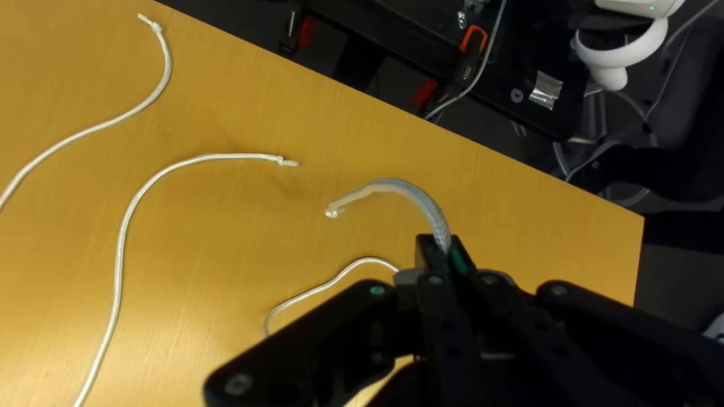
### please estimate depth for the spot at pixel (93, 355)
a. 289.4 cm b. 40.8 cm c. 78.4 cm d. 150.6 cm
b

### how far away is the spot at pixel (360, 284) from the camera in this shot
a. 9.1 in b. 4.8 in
b

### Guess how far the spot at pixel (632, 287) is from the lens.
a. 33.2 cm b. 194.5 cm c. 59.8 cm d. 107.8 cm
c

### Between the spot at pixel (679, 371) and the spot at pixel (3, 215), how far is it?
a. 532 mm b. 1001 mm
a

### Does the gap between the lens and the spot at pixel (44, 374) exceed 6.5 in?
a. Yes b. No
a

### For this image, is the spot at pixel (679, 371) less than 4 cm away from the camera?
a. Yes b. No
b

